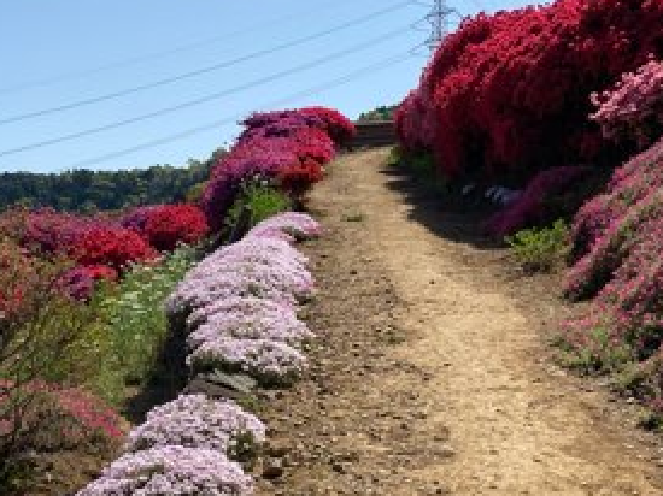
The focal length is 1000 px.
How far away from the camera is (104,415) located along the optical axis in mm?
10275

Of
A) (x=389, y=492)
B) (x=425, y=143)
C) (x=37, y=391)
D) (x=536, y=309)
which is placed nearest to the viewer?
(x=389, y=492)

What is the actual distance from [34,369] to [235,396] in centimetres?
185

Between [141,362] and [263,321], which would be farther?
[141,362]

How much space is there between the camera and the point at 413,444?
8.10 meters

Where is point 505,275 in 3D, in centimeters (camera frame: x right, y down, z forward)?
(242, 40, 1452)

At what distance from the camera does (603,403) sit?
909 cm

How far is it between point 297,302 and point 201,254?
787cm

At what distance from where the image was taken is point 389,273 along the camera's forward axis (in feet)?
48.2

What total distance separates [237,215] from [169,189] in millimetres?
35920

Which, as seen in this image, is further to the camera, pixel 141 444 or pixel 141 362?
pixel 141 362

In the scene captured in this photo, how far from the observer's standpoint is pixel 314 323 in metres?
12.0

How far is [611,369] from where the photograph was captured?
32.3 feet

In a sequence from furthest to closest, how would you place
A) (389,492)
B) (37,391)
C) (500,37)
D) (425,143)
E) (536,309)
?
(425,143) → (500,37) → (536,309) → (37,391) → (389,492)

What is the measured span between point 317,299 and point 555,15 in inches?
372

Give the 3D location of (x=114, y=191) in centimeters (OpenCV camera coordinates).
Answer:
(-1436, -373, 6461)

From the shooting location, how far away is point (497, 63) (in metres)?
20.3

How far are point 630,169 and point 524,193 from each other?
114 inches

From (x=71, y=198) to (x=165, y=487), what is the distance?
194ft

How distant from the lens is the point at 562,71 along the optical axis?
59.0 ft

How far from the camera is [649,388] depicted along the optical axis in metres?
9.12

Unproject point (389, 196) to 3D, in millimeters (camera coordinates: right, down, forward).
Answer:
(1293, -1197, 23374)

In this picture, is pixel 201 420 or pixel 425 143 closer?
pixel 201 420
